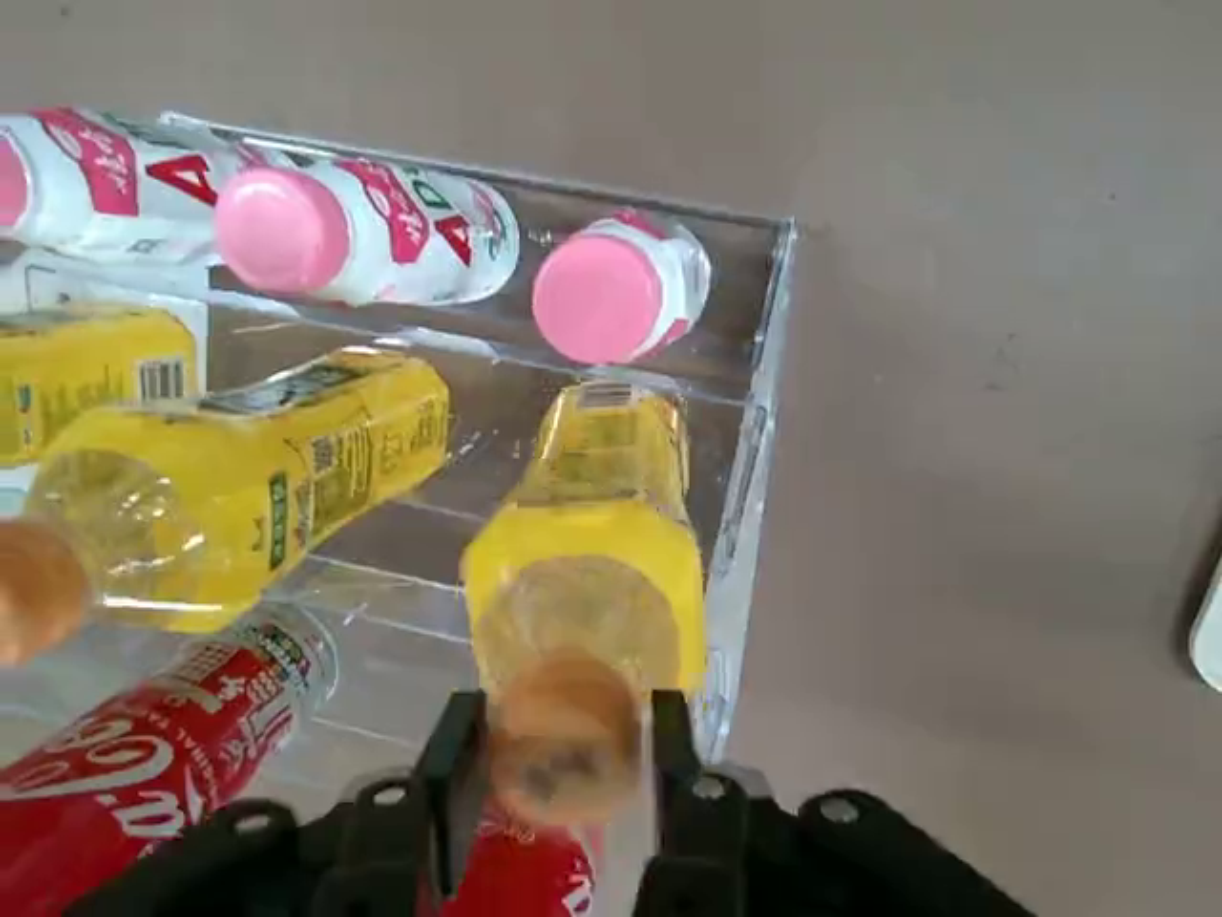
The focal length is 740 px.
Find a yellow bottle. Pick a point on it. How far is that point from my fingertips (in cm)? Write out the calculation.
Where the fingertips would meet: pixel (572, 721), depth ≈ 15.6 cm
Yellow bottle: pixel (167, 507), depth ≈ 18.6 cm
Forward = object depth - fingertip depth = 18.6 - 15.6 = 3.0 cm
Right of the fingertips ≈ -10.5 cm
Down from the fingertips ≈ -4.3 cm
Straight-line distance = sqrt(forward^2 + right^2 + down^2) = sqrt(3.0^2 + (-10.5)^2 + (-4.3)^2) = 11.7 cm
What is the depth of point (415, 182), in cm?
30.5
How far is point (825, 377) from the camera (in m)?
0.42
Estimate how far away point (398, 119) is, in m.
0.42
